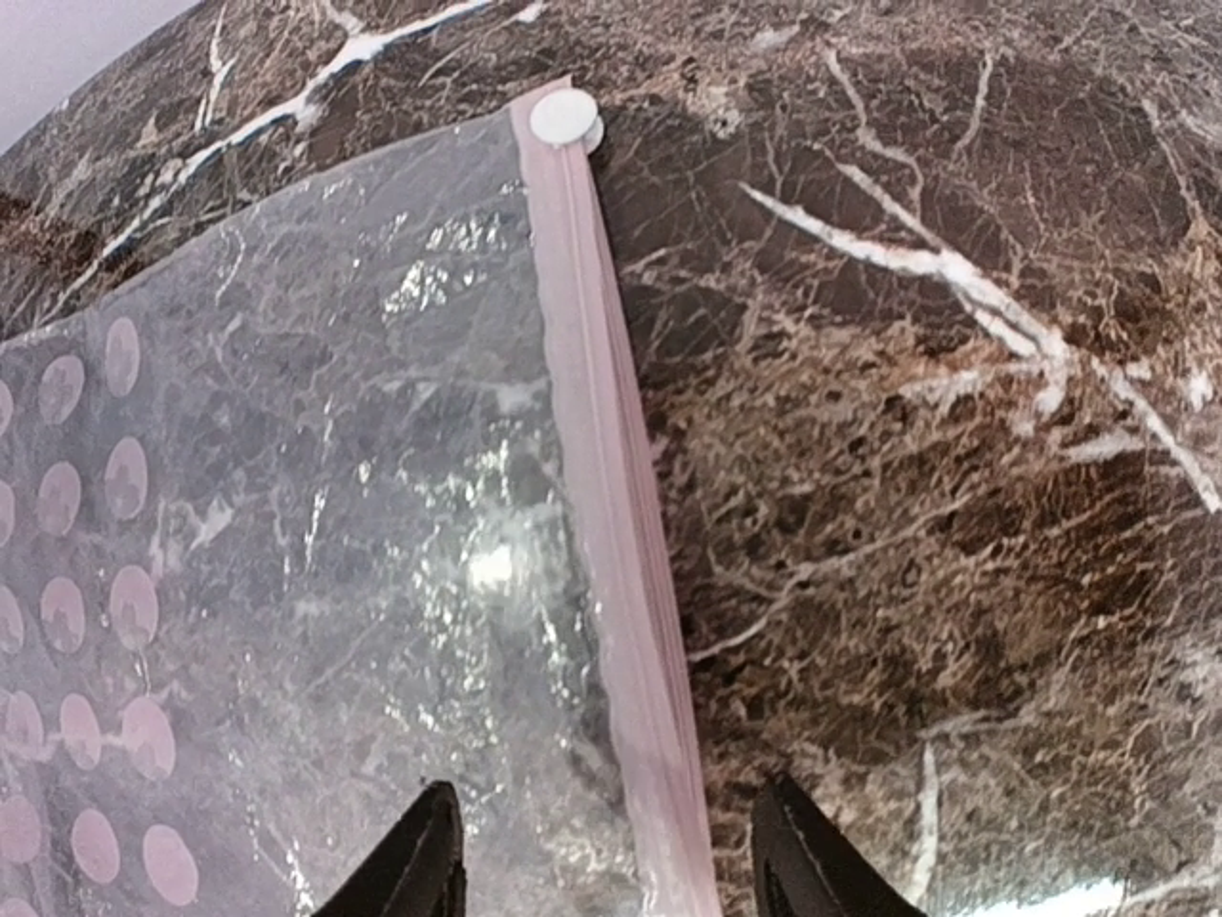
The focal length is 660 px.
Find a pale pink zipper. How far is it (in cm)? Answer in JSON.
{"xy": [611, 480], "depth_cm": 13.3}
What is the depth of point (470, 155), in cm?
15.0
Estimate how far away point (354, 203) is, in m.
0.158
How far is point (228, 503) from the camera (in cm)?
15.8
